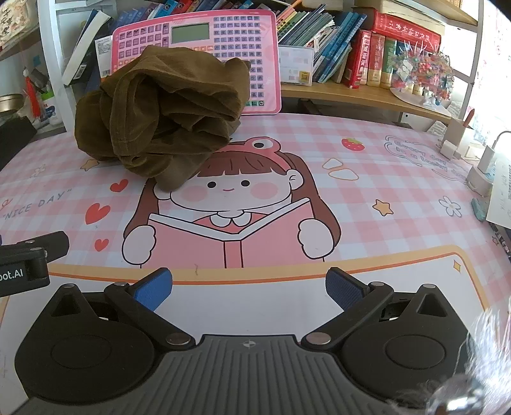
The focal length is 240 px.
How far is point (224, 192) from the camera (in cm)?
25.0
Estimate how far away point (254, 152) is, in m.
0.305
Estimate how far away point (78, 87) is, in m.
0.385
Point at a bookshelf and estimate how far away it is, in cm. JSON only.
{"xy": [377, 97], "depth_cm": 41.8}
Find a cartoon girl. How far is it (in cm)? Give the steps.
Position in the image: (258, 203)
Opposite edges: (137, 207), (321, 198)
Apparent span = √((321 - 137)² + (207 - 198)²) = 184 px
True span ≈ 19.5 cm
Distance from the camera = focal length × true span / apparent span = 240 × 19.5 / 184 = 25.4 cm
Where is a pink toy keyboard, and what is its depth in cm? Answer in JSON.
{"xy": [245, 35], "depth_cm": 33.8}
